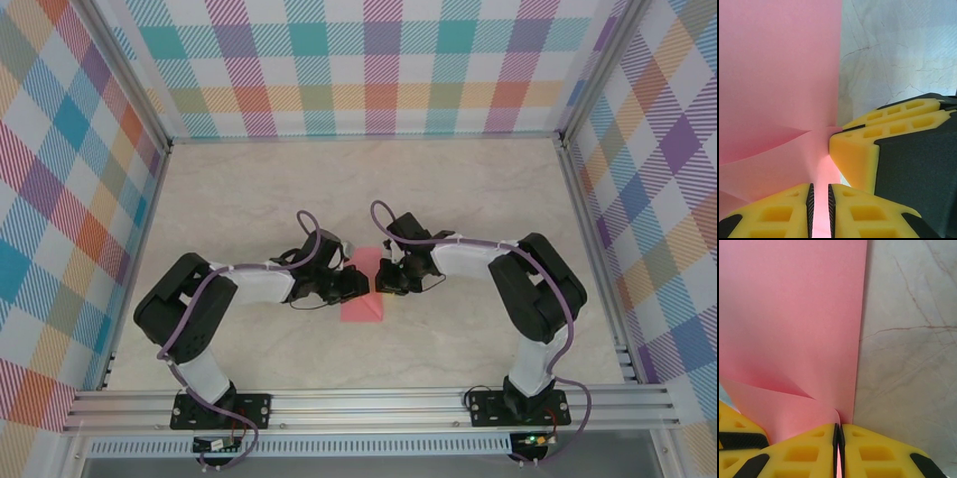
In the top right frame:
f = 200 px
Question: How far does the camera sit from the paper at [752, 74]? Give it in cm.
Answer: 8.0 centimetres

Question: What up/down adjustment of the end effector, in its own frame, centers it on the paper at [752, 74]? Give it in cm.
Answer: up: 5.4 centimetres

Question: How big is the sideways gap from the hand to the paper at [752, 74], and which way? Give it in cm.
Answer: left: 2.8 centimetres

